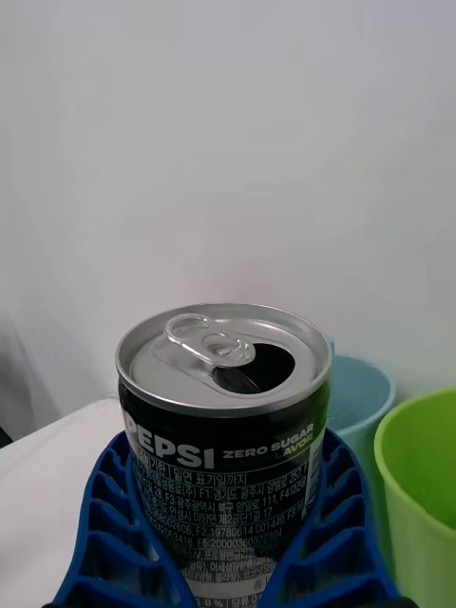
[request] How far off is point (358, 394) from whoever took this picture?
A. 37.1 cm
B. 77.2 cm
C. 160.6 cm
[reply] A.
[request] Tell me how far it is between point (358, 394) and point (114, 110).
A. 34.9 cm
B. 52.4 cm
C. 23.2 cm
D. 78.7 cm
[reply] B.
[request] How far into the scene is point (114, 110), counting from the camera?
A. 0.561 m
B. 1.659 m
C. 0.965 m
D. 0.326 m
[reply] A.
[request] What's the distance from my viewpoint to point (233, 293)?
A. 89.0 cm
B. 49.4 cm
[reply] B.
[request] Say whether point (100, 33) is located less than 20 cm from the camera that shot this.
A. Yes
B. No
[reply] B.
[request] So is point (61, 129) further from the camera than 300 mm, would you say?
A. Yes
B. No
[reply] A.
